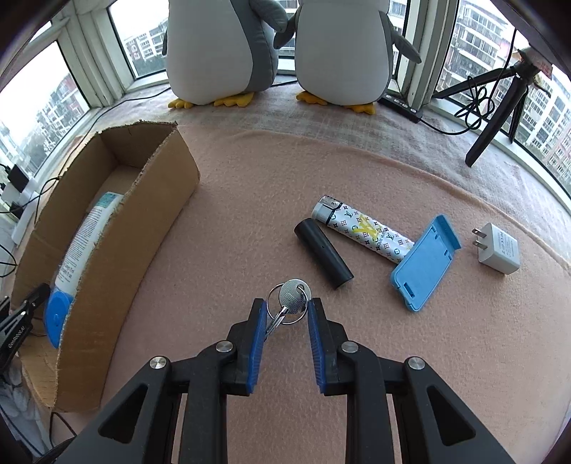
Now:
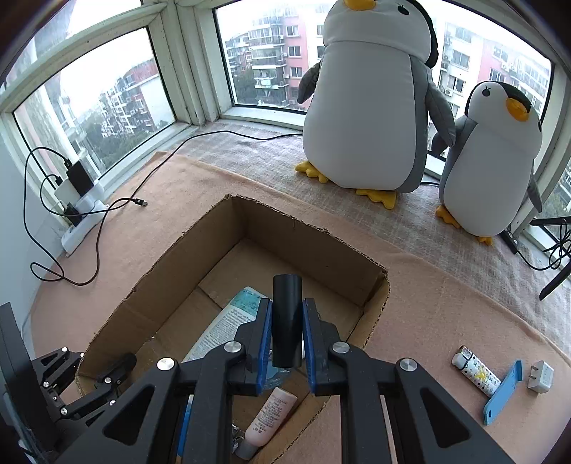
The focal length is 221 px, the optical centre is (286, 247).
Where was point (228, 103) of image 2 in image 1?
[130, 79]
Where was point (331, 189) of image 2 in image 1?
[194, 110]
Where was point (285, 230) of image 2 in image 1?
[128, 139]
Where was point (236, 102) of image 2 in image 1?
[137, 76]
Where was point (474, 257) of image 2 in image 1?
[347, 123]
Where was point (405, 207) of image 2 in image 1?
[263, 102]
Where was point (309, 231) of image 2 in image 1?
[135, 129]
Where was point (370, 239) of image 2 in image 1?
[216, 131]
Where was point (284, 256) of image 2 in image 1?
[139, 165]
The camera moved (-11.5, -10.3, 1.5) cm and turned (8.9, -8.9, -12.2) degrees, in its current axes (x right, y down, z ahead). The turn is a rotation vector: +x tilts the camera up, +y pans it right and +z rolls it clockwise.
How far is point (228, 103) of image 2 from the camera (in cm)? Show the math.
In image 1: (130, 79)
Lens distortion: too large to triangulate
Estimated depth ~ 46.0 cm
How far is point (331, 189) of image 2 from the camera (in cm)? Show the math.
In image 1: (194, 110)
Lens distortion: too large to triangulate
Estimated depth ~ 29.4 cm
